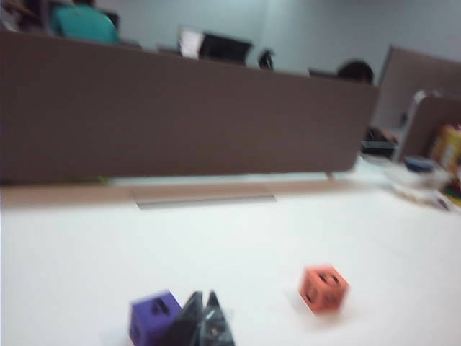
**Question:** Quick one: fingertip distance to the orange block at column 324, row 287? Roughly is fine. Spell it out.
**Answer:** Four hundred thirty-nine millimetres

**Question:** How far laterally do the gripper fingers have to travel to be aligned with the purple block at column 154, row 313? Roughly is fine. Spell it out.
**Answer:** Ninety millimetres to the left

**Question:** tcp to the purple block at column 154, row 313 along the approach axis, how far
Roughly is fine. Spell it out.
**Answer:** One hundred ninety-five millimetres

